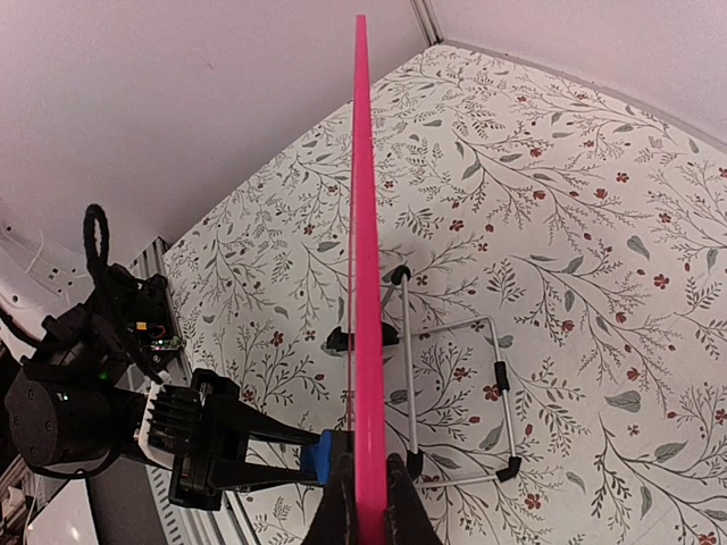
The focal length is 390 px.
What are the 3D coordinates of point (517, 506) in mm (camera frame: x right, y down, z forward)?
(123, 192, 257)

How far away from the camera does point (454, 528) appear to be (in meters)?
0.266

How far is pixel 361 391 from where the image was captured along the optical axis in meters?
0.081

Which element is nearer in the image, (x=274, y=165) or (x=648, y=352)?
(x=648, y=352)

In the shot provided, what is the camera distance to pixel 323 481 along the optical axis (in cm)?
22.4

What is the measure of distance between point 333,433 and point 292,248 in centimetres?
32.8

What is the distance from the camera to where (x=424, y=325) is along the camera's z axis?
385mm

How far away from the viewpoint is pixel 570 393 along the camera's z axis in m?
0.290

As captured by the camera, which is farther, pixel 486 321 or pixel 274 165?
pixel 274 165

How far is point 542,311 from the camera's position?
34.1cm

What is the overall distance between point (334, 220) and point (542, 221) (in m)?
0.269

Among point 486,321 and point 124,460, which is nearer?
point 486,321

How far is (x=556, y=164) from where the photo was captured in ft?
1.395

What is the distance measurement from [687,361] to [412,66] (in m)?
0.676

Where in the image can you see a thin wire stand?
(454,392)

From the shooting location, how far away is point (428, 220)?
1.498 ft

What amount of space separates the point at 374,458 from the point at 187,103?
0.706m

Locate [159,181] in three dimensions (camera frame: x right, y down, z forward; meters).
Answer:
(-0.393, -0.171, 0.654)
